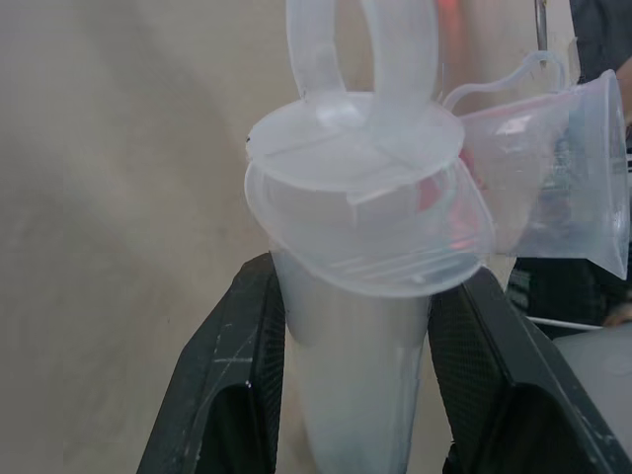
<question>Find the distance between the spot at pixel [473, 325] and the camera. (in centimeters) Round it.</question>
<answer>Looks like 7 cm.</answer>
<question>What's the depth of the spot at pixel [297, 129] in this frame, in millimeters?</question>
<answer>The spot at pixel [297, 129] sits about 80 mm away.</answer>
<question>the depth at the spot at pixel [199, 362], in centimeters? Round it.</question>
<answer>Looks like 6 cm.</answer>
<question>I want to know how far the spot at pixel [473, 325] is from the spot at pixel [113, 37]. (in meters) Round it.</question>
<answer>It's about 0.11 m.</answer>
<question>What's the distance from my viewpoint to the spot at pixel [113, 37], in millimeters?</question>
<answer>It's roughly 98 mm from the lens.</answer>
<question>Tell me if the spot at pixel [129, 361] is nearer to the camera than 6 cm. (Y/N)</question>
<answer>N</answer>
